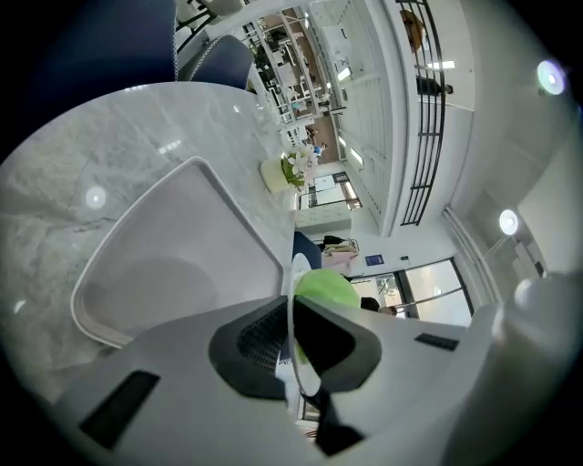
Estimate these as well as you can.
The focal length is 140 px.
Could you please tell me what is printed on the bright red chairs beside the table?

The chairs are dark blue, not red.

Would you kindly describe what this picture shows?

A fisheye view, turned on its side, shows a gripper holding a plate with something light green by it, near a marbled table with a tray and a potted plant, in a bright indoor space with people in the background.

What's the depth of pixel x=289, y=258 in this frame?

0.590 meters

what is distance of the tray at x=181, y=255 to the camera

0.159 meters

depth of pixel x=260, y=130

0.522 meters

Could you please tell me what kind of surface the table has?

The table has a glossy, light grey top with a marble-like pattern.

